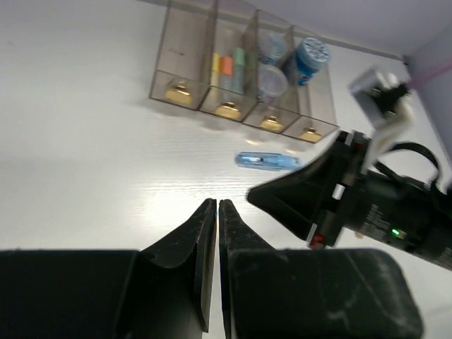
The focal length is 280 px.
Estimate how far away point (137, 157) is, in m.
0.383
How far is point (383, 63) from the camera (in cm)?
75.3
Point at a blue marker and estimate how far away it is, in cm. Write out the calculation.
Position in the image: (270, 162)
Edge pixels: (268, 170), (269, 152)
Apparent size = √((269 − 268)² + (170 − 152)²) = 18 px
Actual size ≈ 3.0 cm
Depth = focal length × actual size / apparent size = 280 × 3.0 / 18 = 46.7 cm
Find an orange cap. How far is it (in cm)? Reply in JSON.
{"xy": [224, 60], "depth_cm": 49.5}
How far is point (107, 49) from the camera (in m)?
0.426
